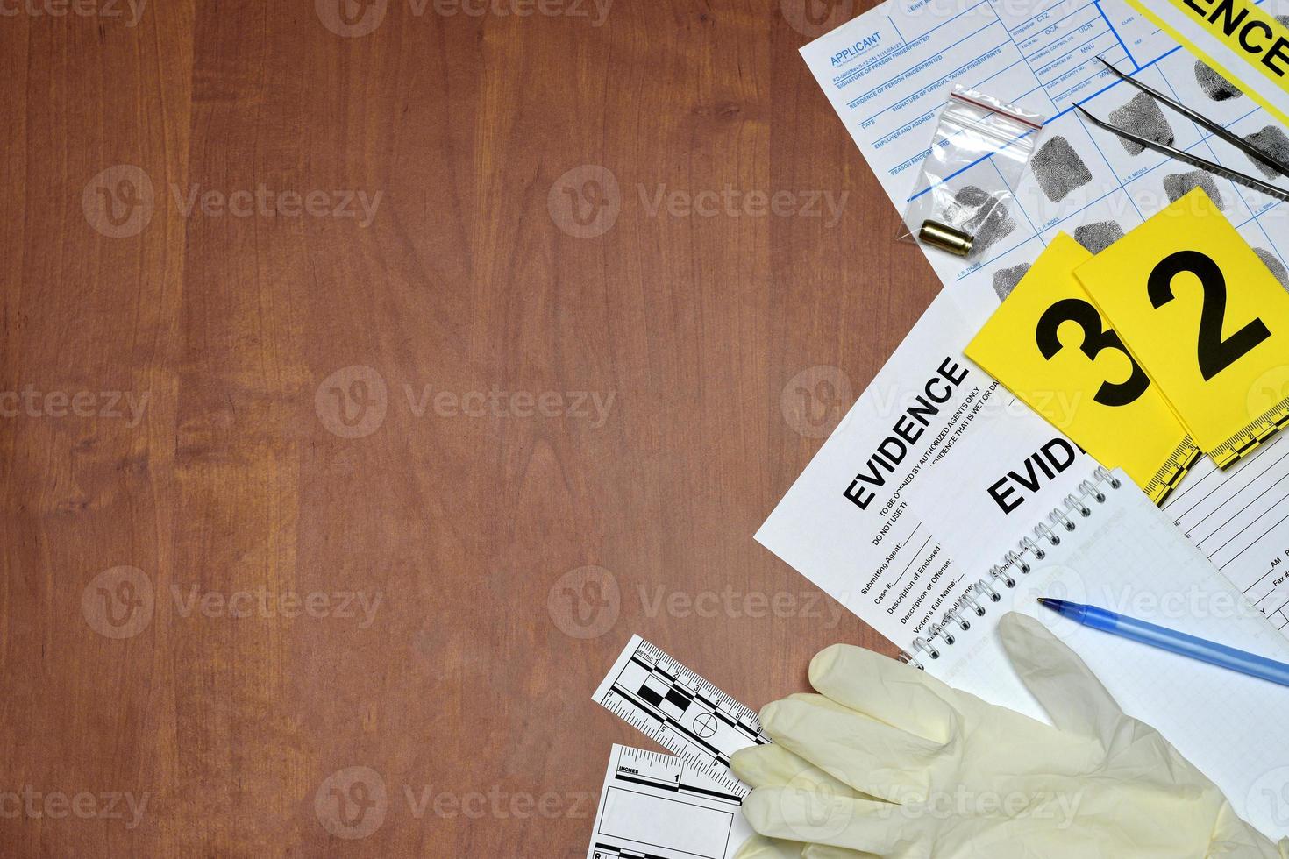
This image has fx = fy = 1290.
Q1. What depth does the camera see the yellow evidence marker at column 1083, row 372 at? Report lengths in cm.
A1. It's roughly 47.0 cm from the lens.

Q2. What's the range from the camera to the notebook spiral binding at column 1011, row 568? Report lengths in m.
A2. Somewhere near 0.467 m.

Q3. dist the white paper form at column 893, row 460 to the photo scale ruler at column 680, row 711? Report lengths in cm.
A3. Looks like 12.0 cm.

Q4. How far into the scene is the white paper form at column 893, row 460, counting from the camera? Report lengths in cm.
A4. The white paper form at column 893, row 460 sits about 47.1 cm away.

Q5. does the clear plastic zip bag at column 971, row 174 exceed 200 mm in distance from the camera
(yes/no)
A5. Yes

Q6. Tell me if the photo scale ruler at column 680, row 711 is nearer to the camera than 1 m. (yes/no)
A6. Yes

